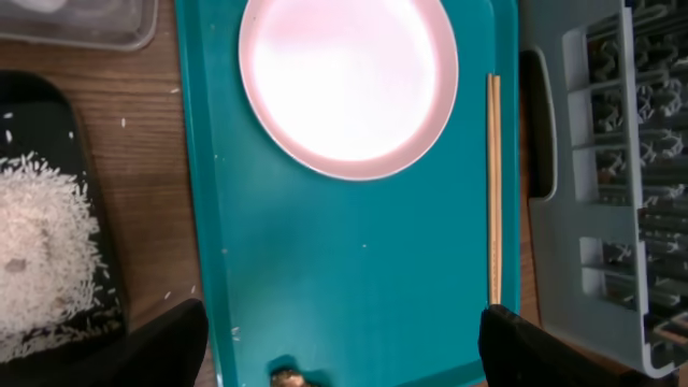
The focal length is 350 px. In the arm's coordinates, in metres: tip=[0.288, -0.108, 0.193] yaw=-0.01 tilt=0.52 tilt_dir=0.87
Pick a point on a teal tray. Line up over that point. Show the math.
Teal tray: at (345, 261)
Spot straight below the gripper: (258, 220)
Offset right in the picture ≈ 0.075 m
Offset up in the picture ≈ -0.039 m
Picture right, in the arm's axes = (cos(yaw), sin(yaw)) = (cos(-0.01), sin(-0.01)) = (1.000, -0.010)
Picture up, in the arm's axes = (-sin(yaw), cos(yaw)) = (0.010, 1.000)
Move = offset right × picture right + offset up × picture up = 0.075 × (1.000, -0.010) + (-0.039) × (0.010, 1.000) = (0.075, -0.040) m
Target = tip + move = (0.288, -0.108) + (0.075, -0.040) = (0.363, -0.148) m
Length of the move = √(0.075² + (-0.040)²) = 0.085 m
Lined up before moving (within 0.02 m)? 0.085 ≥ 0.02, so no
